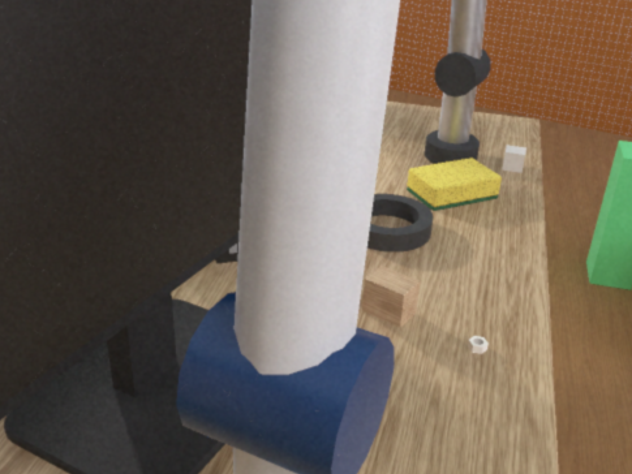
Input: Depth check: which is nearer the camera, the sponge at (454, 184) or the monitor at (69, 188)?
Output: The monitor.
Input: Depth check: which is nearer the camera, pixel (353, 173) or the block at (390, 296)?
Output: Pixel (353, 173).
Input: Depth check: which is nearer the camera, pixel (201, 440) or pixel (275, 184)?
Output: Pixel (275, 184).
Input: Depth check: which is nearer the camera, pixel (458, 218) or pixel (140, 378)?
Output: Pixel (140, 378).
